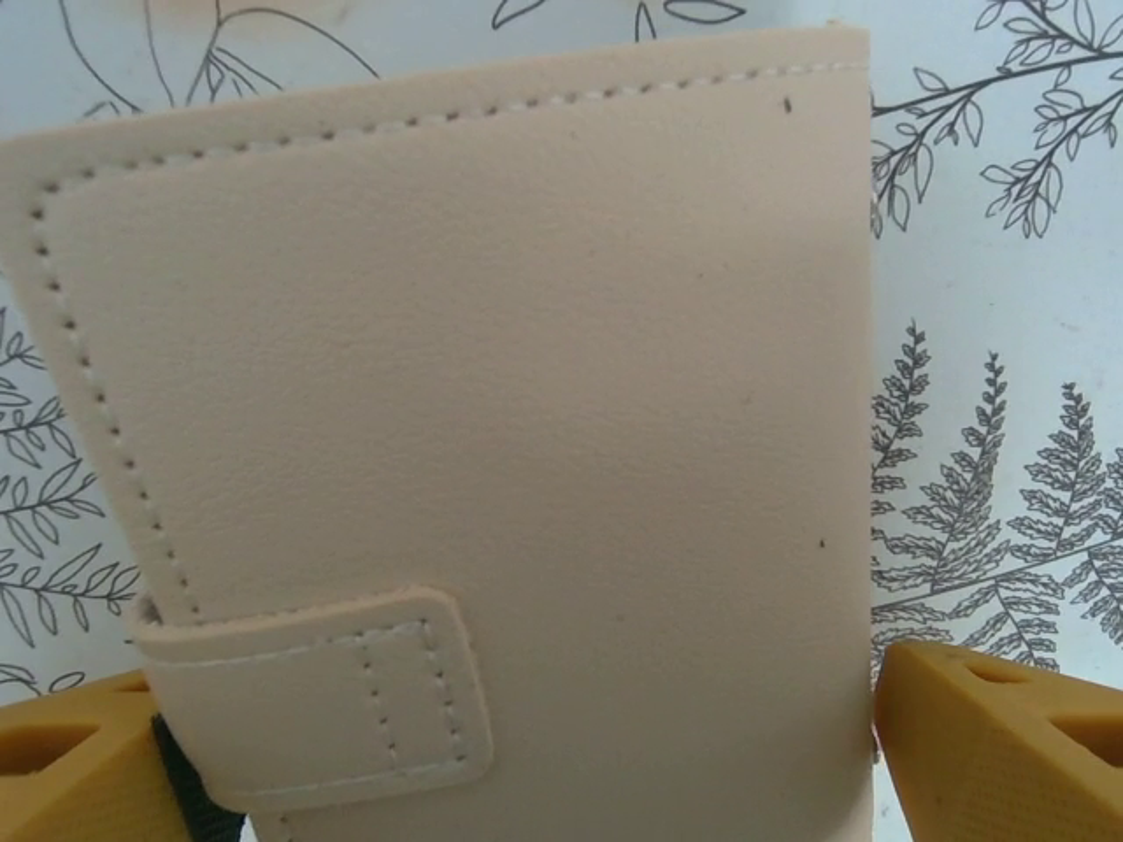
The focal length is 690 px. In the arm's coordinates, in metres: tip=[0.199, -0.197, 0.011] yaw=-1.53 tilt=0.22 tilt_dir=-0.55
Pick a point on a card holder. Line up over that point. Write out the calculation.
Card holder: pixel (492, 404)
Going straight down, the gripper lands at: (568, 678)
Error right in the image ≈ -0.008 m
Error up in the image ≈ 0.044 m
Image right, in the arm's axes = (cos(yaw), sin(yaw)) = (cos(-1.53), sin(-1.53)) = (0.041, -0.999)
Image up, in the arm's axes = (-sin(yaw), cos(yaw)) = (0.999, 0.041)
Move = error right × image right + error up × image up = -0.008 × (0.041, -0.999) + 0.044 × (0.999, 0.041) = (0.044, 0.010) m
Goal = tip + move = (0.199, -0.197) + (0.044, 0.010) = (0.243, -0.187) m
Distance to move = √(0.044² + 0.010²) = 0.045 m
Lined up before moving (within 0.02 m)? 0.045 ≥ 0.02, so no
